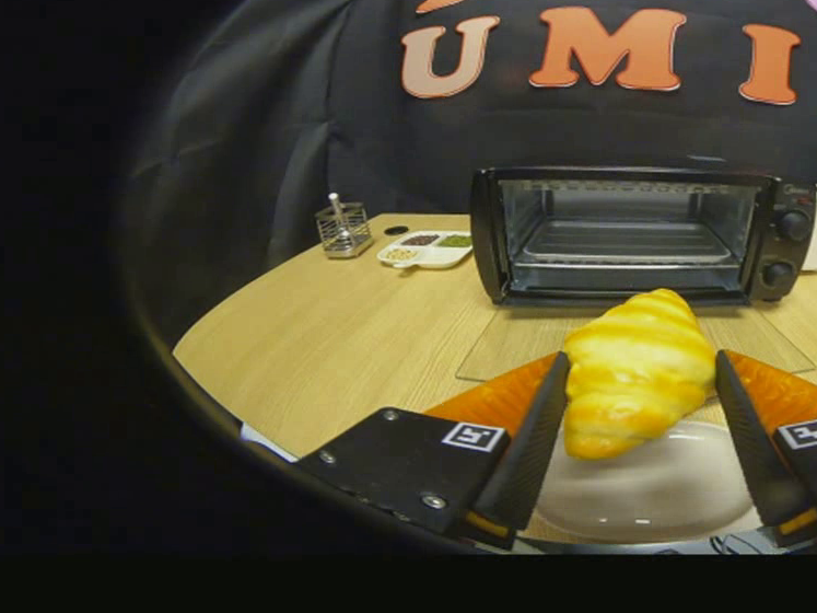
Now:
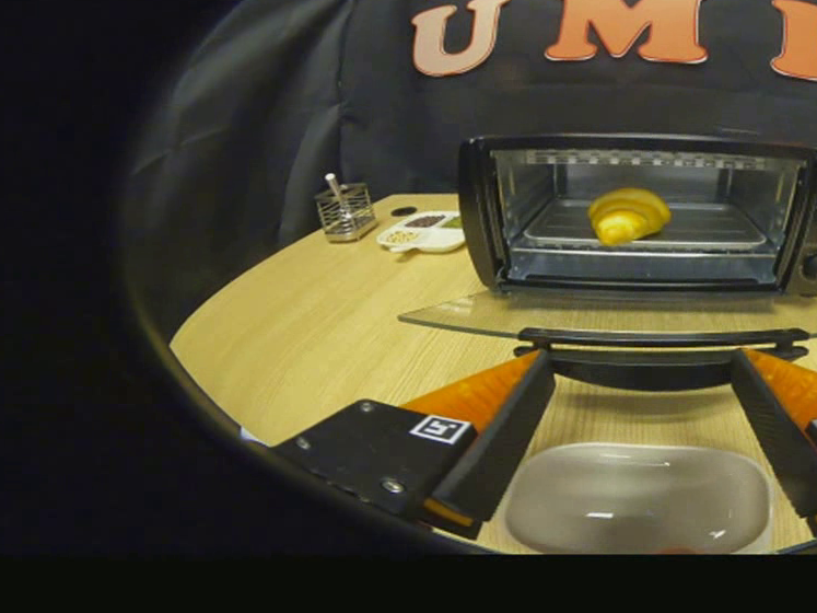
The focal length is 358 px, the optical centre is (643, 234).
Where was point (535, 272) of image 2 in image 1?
[532, 284]
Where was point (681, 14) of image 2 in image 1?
[658, 42]
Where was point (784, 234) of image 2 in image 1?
[745, 248]
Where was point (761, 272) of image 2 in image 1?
[728, 280]
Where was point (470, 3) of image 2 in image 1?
[459, 26]
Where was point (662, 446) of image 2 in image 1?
hidden
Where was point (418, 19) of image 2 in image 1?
[408, 38]
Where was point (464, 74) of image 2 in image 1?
[451, 97]
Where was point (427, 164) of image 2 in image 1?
[412, 184]
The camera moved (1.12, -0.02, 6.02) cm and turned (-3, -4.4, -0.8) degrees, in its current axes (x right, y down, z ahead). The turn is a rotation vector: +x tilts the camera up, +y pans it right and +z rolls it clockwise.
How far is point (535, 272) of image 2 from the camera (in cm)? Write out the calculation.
In image 1: (532, 284)
Lens distortion: too large to triangulate
Estimated depth ≈ 33.9 cm
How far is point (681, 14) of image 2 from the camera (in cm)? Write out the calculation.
In image 1: (658, 42)
Lens distortion: too large to triangulate
Estimated depth ≈ 65.8 cm
